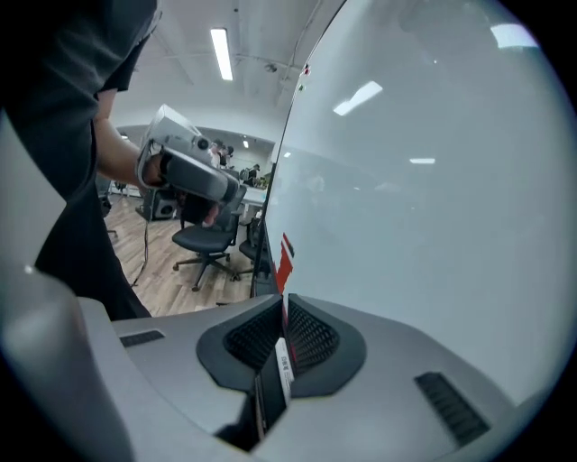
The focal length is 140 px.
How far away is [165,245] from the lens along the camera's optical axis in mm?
1437

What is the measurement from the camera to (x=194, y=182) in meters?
0.109

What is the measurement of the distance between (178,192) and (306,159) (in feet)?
0.737

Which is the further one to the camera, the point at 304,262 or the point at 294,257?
the point at 294,257

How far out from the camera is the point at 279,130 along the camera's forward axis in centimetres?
302.7

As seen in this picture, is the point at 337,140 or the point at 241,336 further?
the point at 337,140

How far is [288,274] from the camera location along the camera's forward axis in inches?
9.88

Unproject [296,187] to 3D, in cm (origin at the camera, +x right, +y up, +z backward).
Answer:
(1.4, 9.4, -29.1)

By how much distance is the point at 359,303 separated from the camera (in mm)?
90

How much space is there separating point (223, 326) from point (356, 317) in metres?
0.073

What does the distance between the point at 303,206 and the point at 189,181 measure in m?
0.171

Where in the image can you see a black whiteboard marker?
[272, 383]

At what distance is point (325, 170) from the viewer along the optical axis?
17.0 centimetres

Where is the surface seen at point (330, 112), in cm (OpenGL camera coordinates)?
(6.3, 18.1, -16.8)

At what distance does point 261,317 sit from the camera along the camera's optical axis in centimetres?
8.0

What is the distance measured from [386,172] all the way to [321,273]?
117 millimetres

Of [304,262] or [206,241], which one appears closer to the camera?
[304,262]

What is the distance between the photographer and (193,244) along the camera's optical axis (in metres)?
0.998
